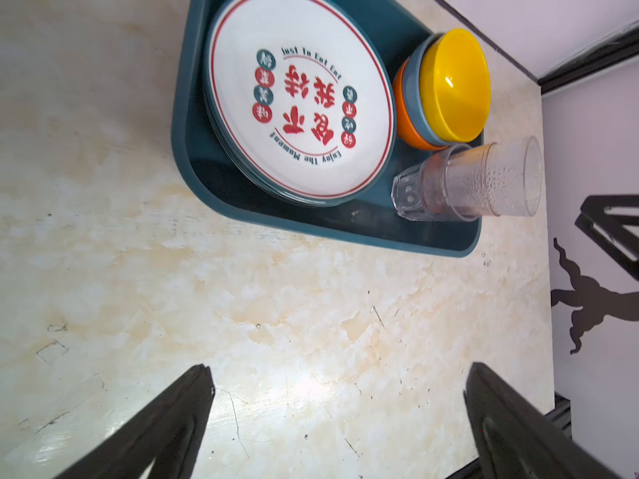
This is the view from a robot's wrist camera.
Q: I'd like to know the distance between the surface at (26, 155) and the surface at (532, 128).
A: Measured point to point, the surface at (26, 155) and the surface at (532, 128) are 81.9 centimetres apart.
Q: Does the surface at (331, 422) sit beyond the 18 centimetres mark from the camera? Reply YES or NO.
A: YES
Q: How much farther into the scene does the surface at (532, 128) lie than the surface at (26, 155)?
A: The surface at (532, 128) sits deeper in the scene than the surface at (26, 155), by 38.6 centimetres.
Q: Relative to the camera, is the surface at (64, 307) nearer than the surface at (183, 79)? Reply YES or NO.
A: NO
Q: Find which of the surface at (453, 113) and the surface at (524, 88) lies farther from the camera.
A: From the camera's viewpoint, the farther of the surface at (453, 113) and the surface at (524, 88) is the surface at (524, 88).
